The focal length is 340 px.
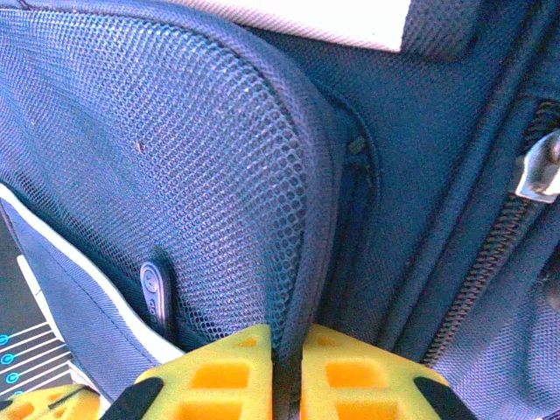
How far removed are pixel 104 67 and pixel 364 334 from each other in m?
0.109

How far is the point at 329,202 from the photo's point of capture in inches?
2.89

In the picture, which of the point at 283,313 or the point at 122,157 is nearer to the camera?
the point at 283,313

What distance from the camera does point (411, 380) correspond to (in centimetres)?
6.2

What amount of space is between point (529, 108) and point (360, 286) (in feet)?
0.205

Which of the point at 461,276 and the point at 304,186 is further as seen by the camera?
the point at 461,276

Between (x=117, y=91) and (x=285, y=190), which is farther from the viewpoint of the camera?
(x=117, y=91)

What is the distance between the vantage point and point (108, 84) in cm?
9.5

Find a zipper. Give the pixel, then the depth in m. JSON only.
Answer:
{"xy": [477, 278], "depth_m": 0.094}

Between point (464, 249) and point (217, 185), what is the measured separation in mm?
68

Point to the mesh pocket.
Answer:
[176, 157]

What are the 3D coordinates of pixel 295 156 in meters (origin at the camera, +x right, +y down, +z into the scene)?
(0.003, -0.012, 0.070)

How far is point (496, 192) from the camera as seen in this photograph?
0.085m

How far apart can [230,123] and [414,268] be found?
0.064m

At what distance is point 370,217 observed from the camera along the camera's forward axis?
0.315 ft

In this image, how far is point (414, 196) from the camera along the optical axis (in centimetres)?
9.2

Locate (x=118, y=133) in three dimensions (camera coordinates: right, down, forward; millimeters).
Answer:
(-50, -24, 104)

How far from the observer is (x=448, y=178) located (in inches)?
3.47

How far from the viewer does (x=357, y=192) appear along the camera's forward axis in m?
0.094
